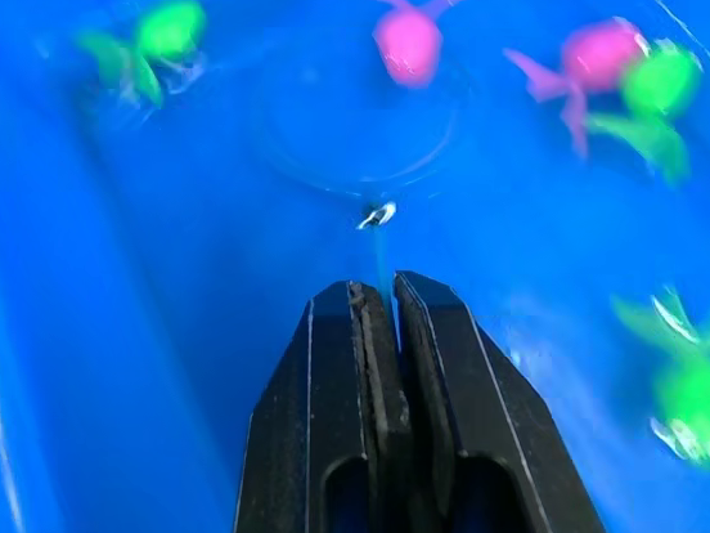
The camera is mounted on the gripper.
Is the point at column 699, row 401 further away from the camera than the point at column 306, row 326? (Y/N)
Y
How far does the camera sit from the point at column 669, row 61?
16.2 centimetres
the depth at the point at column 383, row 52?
17.4 centimetres
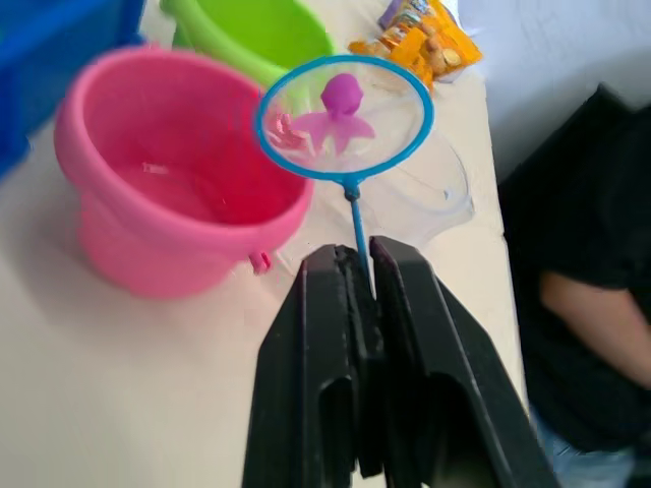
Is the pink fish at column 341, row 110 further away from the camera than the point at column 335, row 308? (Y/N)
Y
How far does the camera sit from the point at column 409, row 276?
7.0 centimetres
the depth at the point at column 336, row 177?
16.2 centimetres
